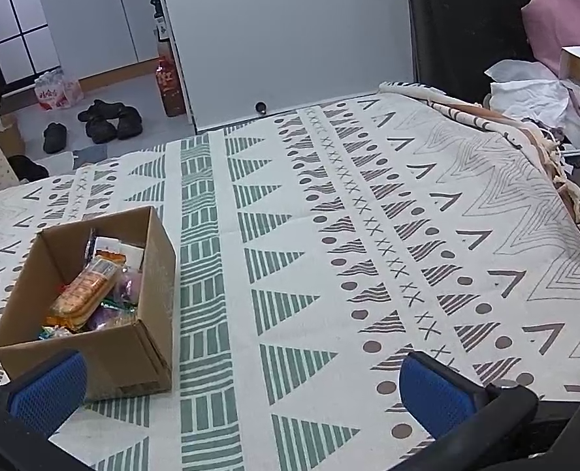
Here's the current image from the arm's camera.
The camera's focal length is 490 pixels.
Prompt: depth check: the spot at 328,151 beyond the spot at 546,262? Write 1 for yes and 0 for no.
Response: 1

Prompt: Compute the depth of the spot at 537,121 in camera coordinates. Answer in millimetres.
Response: About 751 millimetres.

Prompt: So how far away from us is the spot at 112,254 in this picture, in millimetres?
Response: About 501 millimetres.

